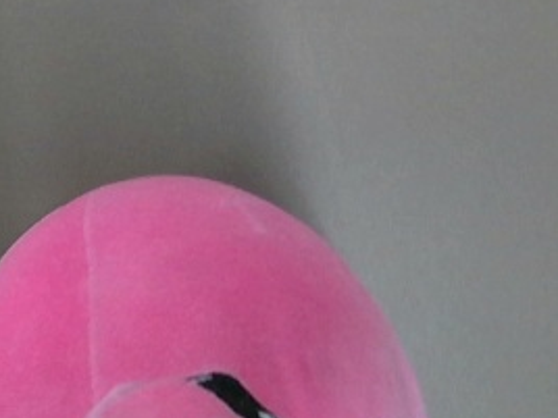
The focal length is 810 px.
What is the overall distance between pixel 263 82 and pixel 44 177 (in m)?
0.094

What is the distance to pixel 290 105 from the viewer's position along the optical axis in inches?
12.44

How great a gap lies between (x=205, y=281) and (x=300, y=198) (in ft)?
0.343

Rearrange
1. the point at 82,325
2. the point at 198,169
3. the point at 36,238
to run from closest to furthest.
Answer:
the point at 82,325 → the point at 36,238 → the point at 198,169

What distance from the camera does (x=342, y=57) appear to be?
1.045 feet

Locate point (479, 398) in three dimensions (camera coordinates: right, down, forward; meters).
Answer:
(0.073, 0.069, 0.312)

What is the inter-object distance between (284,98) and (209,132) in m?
0.032

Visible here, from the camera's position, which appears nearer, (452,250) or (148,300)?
(148,300)

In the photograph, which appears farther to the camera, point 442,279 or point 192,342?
point 442,279

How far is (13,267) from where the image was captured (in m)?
0.227

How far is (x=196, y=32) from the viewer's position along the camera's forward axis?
31.6 centimetres

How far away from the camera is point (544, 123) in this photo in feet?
1.052

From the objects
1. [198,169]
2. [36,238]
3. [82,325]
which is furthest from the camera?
[198,169]

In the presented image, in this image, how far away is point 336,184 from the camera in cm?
31.5

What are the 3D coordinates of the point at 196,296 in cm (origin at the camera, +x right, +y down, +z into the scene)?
(-2.2, 2.3, 21.3)

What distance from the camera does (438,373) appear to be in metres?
0.312

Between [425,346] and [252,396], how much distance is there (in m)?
0.124

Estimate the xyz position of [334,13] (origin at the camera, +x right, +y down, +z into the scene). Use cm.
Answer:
(2.2, -7.8, 31.9)

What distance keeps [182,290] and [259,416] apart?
0.125 ft

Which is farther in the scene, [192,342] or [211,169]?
[211,169]

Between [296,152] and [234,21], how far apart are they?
58 millimetres

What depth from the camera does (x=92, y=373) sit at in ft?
0.649

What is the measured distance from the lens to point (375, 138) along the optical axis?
0.317 m
